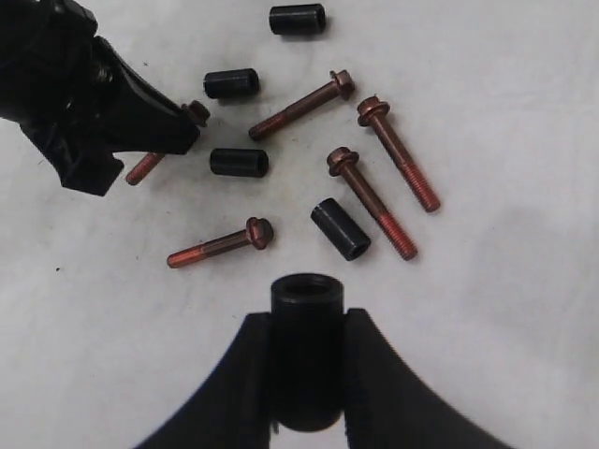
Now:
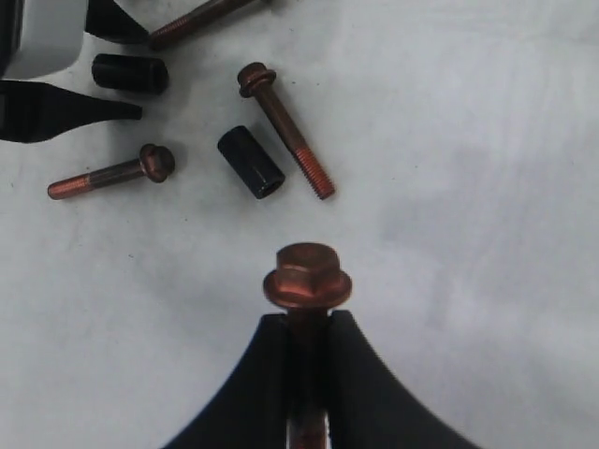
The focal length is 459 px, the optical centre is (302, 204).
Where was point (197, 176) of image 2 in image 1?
[292, 244]
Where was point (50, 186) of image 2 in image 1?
[169, 257]
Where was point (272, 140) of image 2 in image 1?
[358, 210]
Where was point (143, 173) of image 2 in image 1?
[248, 241]
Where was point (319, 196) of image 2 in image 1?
[403, 257]
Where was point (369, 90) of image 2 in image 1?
[442, 164]
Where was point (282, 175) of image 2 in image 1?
[368, 239]
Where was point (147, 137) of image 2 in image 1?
[250, 212]
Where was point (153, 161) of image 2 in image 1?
[256, 230]
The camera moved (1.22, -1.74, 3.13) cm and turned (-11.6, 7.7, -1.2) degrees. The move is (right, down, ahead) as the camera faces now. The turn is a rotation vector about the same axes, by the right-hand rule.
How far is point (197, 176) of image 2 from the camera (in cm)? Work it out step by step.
In image 1: (292, 244)
Lens distortion: small
With the camera's turn undone = (292, 244) rotated by (11.6, -7.7, 1.2) degrees = (230, 150)
Disparity in x = 230 - 197 = 33 px
Pixels from centre = 230 - 302 = -72 px
Depth = (focal length * move right - pixels from centre * move ahead) / disparity = (459 * 1.22 - (-72) * 3.13) / 33 = (559.98 - (-225.36)) / 33 = 785.34 / 33 = 23.8 cm
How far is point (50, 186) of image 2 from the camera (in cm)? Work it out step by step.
In image 1: (169, 257)
Lens distortion: small
With the camera's turn undone = (169, 257) rotated by (11.6, -7.7, 1.2) degrees = (99, 160)
Disparity in x = 99 - 50 = 49 px
Pixels from centre = 99 - 302 = -203 px
Depth = (focal length * move right - pixels from centre * move ahead) / disparity = (459 * 1.22 - (-203) * 3.13) / 49 = (559.98 - (-635.39)) / 49 = 1195.37 / 49 = 24.4 cm
